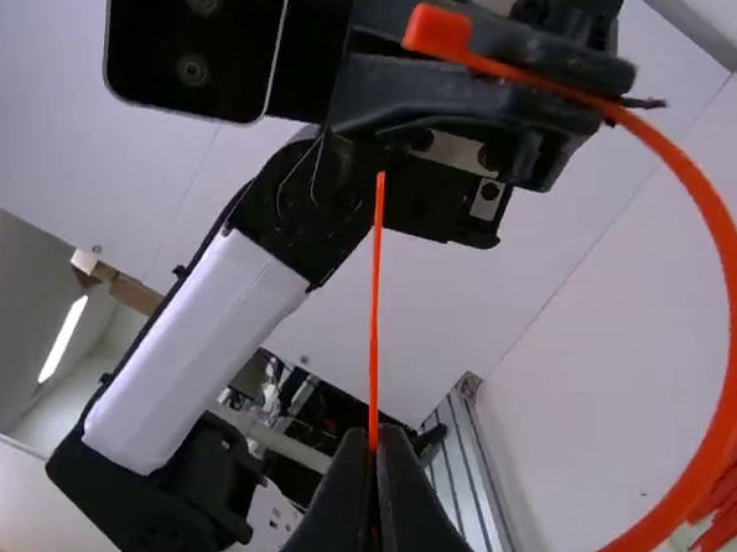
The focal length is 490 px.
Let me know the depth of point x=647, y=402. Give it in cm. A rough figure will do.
About 54 centimetres from the camera.
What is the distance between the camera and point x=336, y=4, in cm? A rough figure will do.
Its depth is about 14 centimetres.
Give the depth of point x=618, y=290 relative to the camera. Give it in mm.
The depth is 684 millimetres.
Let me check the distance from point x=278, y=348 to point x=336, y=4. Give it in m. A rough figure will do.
The distance is about 0.77 metres.
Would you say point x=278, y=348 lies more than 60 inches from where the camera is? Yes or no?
no
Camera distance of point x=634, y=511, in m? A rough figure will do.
Close to 0.49 metres.
